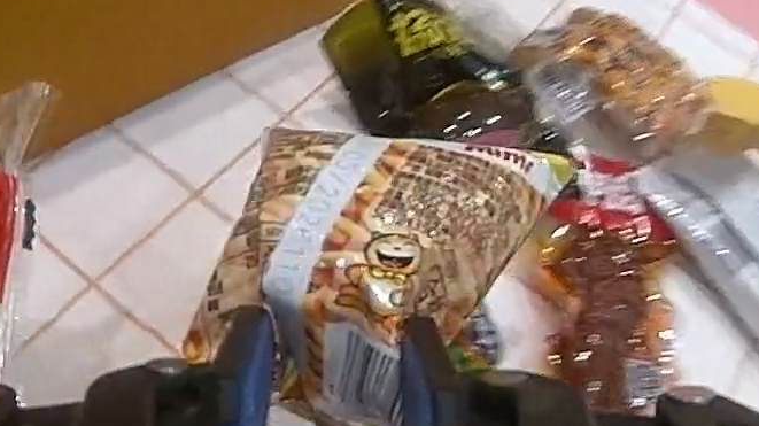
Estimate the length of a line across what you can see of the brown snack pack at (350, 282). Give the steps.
True size ≈ 5.3 cm
Edge pixels: (289, 398), (425, 142)
Size in the image = √((425 - 289)² + (398 - 142)²) = 290 px
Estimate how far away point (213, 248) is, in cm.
27.7
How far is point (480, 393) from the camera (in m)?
0.10
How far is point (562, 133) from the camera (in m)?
0.32
